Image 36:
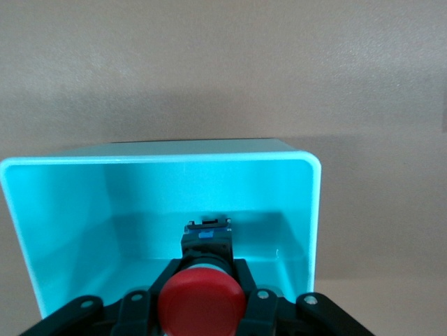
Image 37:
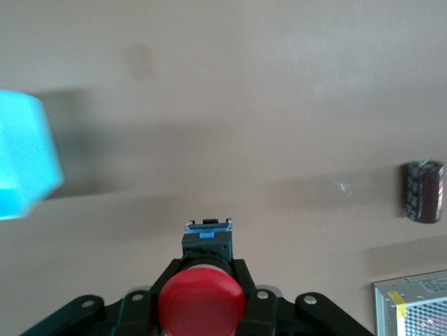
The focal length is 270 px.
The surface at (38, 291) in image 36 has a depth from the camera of 14 centimeters.
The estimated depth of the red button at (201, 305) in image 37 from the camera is 12 centimeters.
